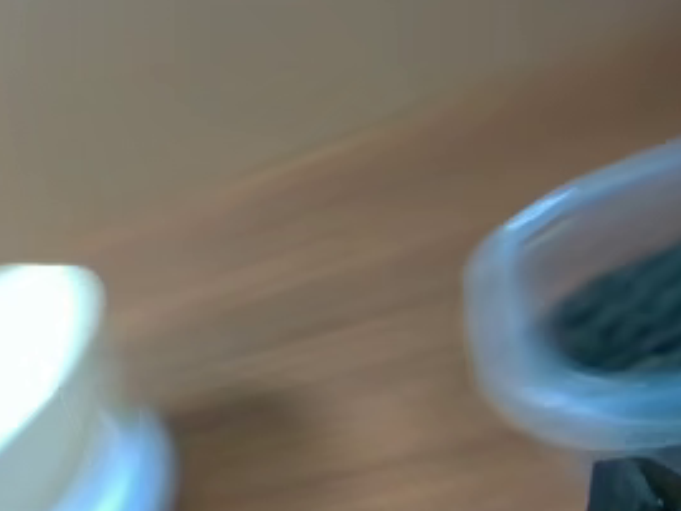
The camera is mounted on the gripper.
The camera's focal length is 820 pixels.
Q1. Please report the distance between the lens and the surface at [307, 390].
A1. Approximately 0.411 m.

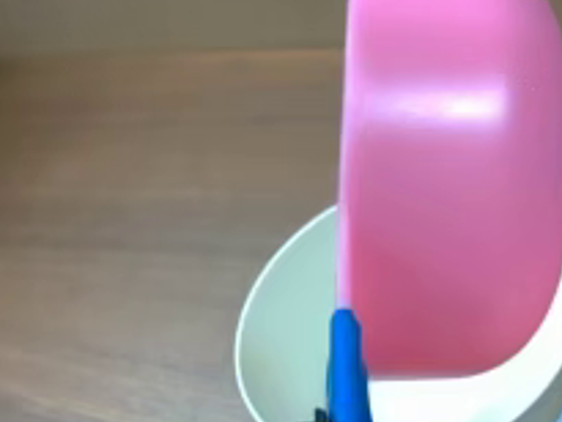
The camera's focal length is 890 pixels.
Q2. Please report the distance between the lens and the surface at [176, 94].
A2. Approximately 0.826 m.

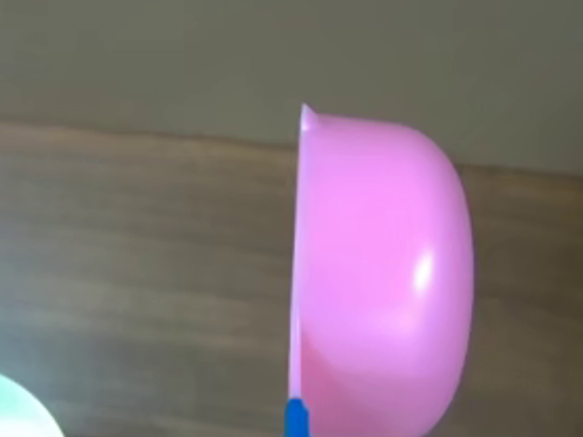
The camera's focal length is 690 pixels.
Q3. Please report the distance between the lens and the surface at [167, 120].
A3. Approximately 0.558 m.

